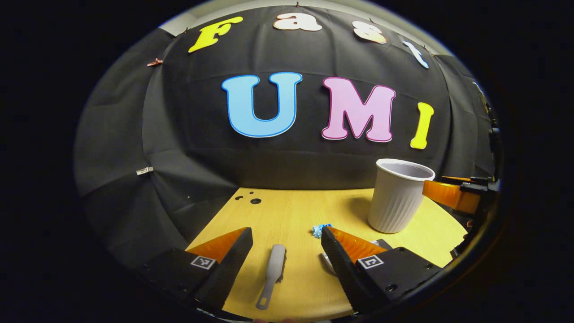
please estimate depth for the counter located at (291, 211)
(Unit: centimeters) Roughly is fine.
Around 58cm

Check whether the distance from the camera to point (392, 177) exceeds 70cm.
No

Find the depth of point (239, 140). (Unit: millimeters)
Around 620mm

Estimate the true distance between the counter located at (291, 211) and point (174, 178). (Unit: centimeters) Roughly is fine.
Around 65cm

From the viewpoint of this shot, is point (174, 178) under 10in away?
No

